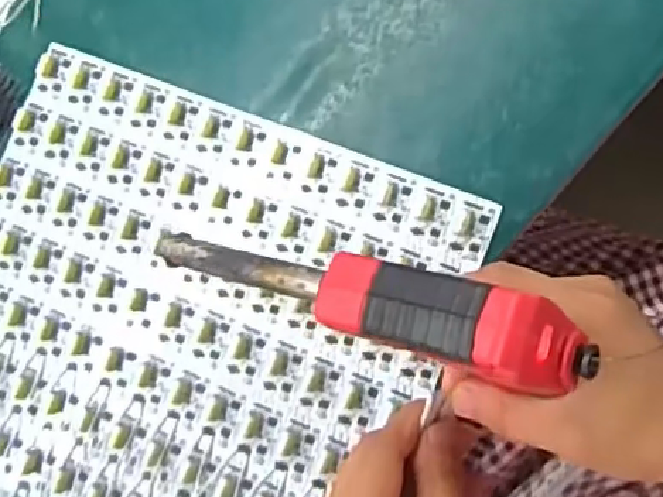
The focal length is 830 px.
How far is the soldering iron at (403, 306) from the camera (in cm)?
30.9
